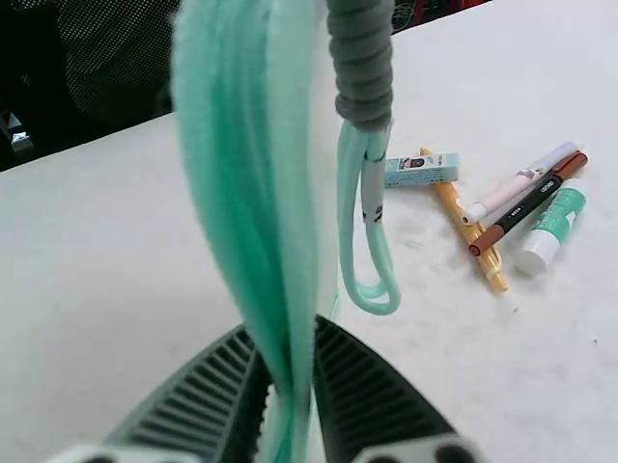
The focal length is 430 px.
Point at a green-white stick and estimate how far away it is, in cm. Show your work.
Pixel: (550, 228)
Edge pixels: (539, 218), (566, 237)
Span in the image = √((566 - 539)² + (237 - 218)²) = 33 px
True span ≈ 2.0 cm
Distance = focal length × true span / span in the image = 430 × 2.0 / 33 = 26.1 cm
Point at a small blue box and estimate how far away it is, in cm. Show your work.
Pixel: (420, 170)
Edge pixels: (420, 155), (423, 185)
Span in the image = √((423 - 420)² + (185 - 155)²) = 30 px
True span ≈ 2.2 cm
Distance = focal length × true span / span in the image = 430 × 2.2 / 30 = 31.5 cm
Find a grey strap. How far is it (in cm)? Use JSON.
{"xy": [362, 58], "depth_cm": 9.8}
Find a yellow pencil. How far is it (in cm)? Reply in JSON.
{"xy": [473, 231], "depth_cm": 28.6}
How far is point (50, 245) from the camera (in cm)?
33.5
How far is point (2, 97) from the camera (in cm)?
56.8
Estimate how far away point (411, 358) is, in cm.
24.4
